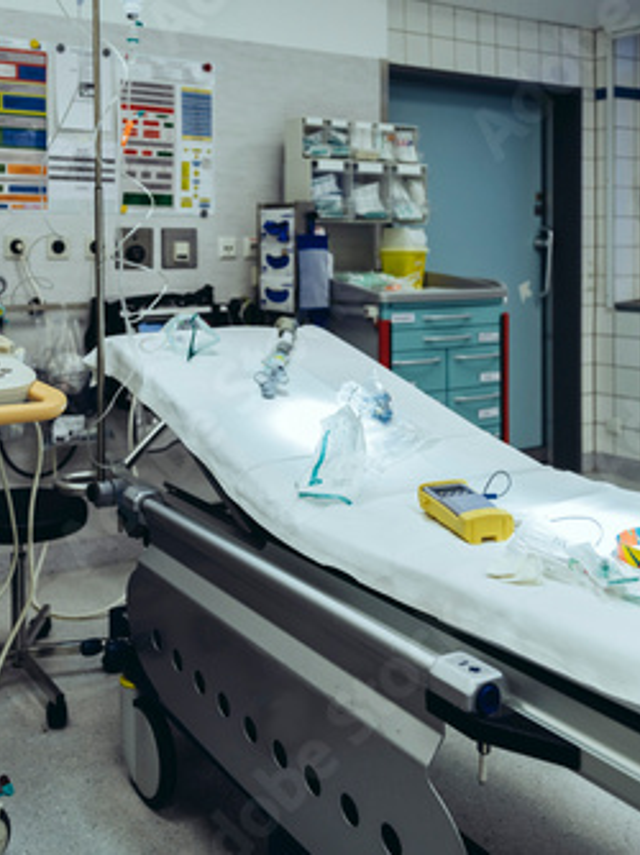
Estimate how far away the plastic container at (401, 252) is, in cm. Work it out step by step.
Edges: (414, 226), (414, 286)
Physical span: about 25.3 cm
Apparent span = 286 - 226 = 60 px
Focal length: about 910 px
Distance = focal length * physical span / apparent span = 910 * 25.3 / 60 = 383.7 cm
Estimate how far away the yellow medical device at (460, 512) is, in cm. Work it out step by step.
Edges: (422, 483), (506, 540)
Physical span: about 15.7 cm
Apparent span = sqrt((506 - 422)^2 + (540 - 483)^2) = 102 px
Distance = focal length * physical span / apparent span = 910 * 15.7 / 102 = 140.1 cm
